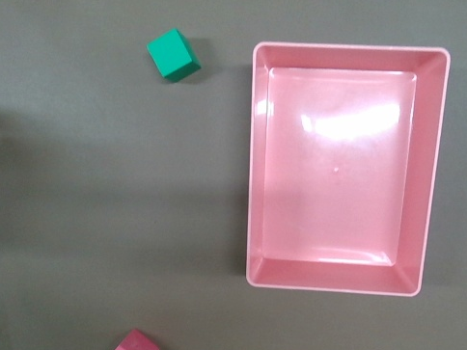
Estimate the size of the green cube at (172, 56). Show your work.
True size ≈ 5.4 cm
Opposite edges: (156, 65), (190, 47)
Apparent size = √((190 − 156)² + (65 − 47)²) = 38 px
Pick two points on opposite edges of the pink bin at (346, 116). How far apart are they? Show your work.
True size ≈ 32.5 cm
Opposite edges: (343, 290), (351, 45)
Apparent size = √((351 − 343)² + (290 − 45)²) = 245 px
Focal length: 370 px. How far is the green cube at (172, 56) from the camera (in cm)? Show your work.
Depth = focal length × true size ÷ apparent size = 370 × 5.4 ÷ 38 = 52.6 cm
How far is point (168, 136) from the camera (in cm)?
58.8
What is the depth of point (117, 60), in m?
0.568
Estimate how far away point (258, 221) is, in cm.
56.9
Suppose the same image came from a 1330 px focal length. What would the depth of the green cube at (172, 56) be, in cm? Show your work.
Depth = focal length × true size ÷ apparent size = 1330 × 5.4 ÷ 38 = 189.0 cm
